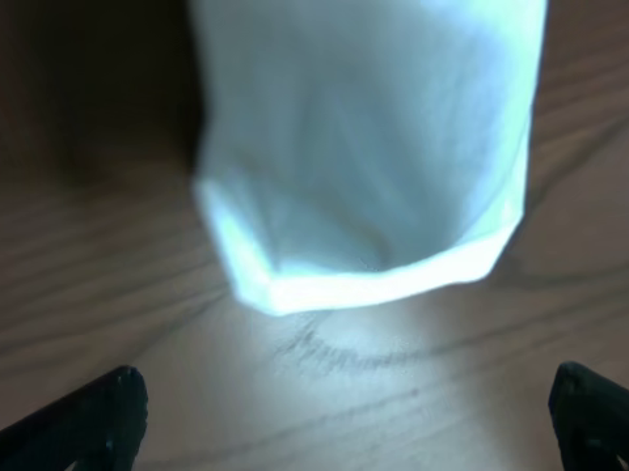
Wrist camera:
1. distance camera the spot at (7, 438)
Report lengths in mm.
Roughly 65 millimetres
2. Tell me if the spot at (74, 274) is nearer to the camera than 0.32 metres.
Yes
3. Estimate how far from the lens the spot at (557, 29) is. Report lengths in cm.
Roughly 17 centimetres
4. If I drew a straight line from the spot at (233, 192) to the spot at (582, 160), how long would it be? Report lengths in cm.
Roughly 15 centimetres
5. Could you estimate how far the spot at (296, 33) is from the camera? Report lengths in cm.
Roughly 15 centimetres
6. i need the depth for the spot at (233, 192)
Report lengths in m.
Roughly 0.16 metres
